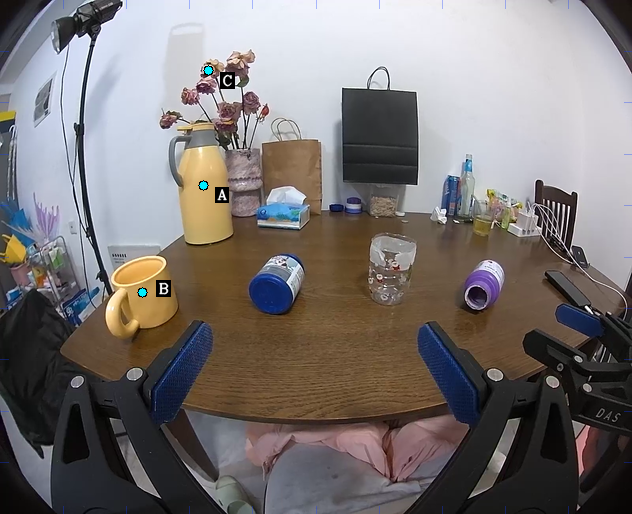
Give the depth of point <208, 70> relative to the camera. 52.7 cm.
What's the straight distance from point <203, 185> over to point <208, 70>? 38.6 cm.
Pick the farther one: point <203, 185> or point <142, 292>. Point <203, 185>.
